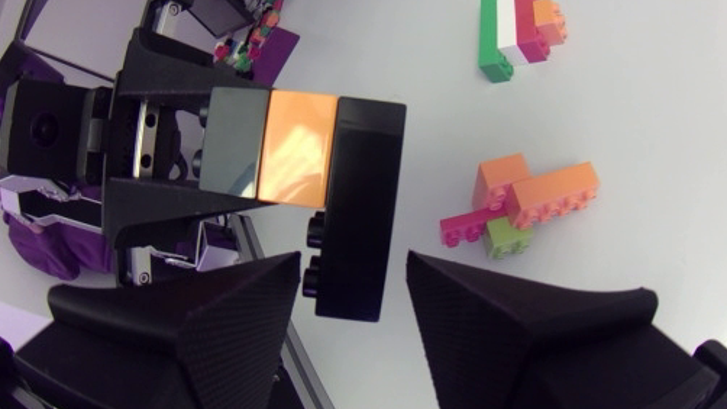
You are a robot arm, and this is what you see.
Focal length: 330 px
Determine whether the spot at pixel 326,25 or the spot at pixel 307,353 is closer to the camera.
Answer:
The spot at pixel 307,353.
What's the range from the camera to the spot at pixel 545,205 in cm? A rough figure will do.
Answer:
18 cm.
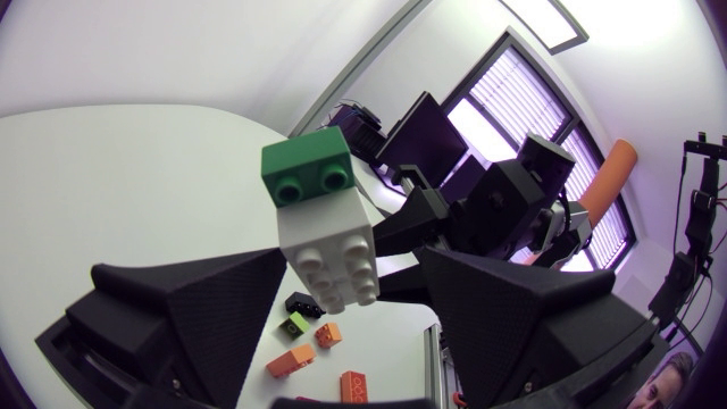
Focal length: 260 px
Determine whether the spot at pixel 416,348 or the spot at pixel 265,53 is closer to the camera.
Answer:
The spot at pixel 416,348.
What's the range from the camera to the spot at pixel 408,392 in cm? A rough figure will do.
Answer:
35 cm.
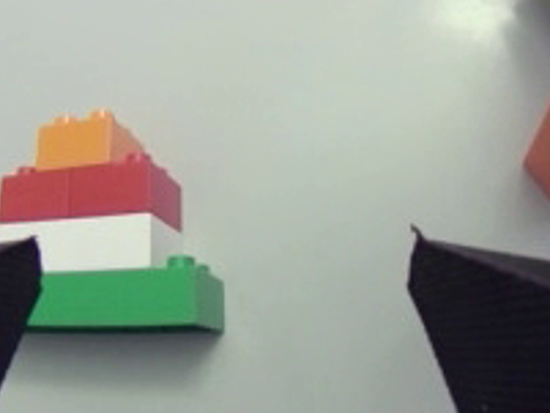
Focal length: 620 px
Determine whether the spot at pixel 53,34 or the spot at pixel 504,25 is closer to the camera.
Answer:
The spot at pixel 504,25.
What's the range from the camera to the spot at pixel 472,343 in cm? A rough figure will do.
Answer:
9 cm.
